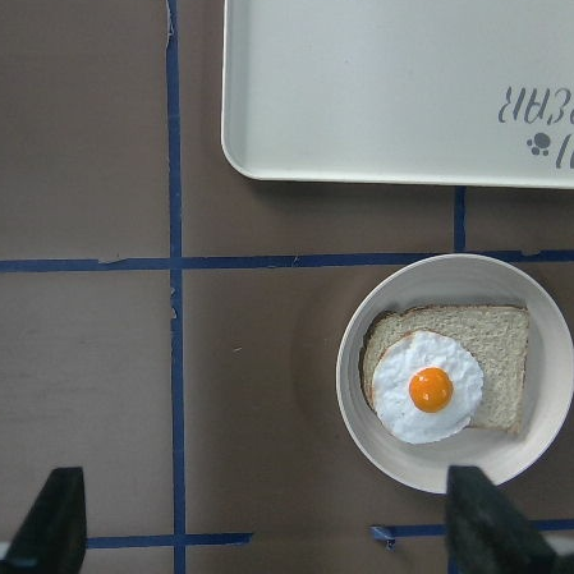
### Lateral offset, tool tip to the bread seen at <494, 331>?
21.7 cm to the right

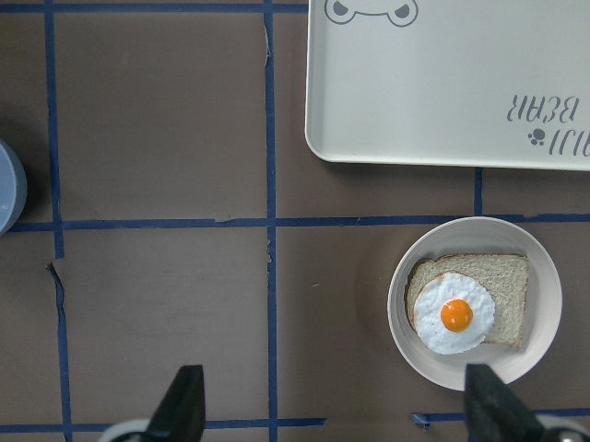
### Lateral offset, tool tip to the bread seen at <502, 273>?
21.9 cm to the right

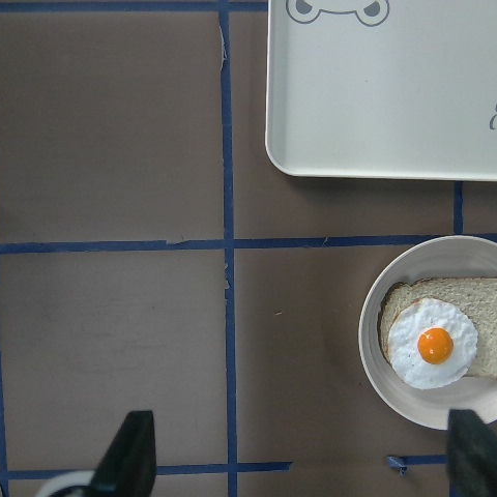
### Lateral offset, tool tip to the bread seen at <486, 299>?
21.7 cm to the right

